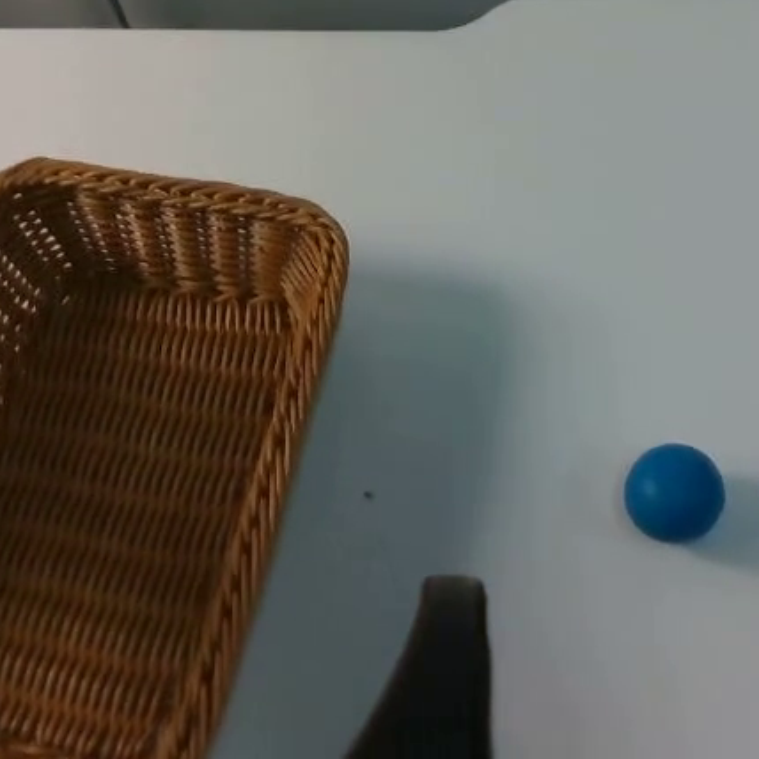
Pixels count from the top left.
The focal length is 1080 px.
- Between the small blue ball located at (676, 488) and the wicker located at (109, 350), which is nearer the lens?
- the small blue ball
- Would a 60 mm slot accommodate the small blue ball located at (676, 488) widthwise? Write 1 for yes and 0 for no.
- 1
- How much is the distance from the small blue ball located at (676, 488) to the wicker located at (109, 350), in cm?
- 29.9 cm
